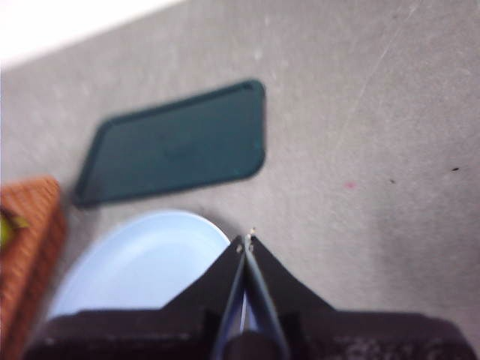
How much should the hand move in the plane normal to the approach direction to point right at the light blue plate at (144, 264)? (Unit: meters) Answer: 0.108 meters to the left / 0.143 meters down
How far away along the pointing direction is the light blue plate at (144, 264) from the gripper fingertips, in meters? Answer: about 0.199 meters
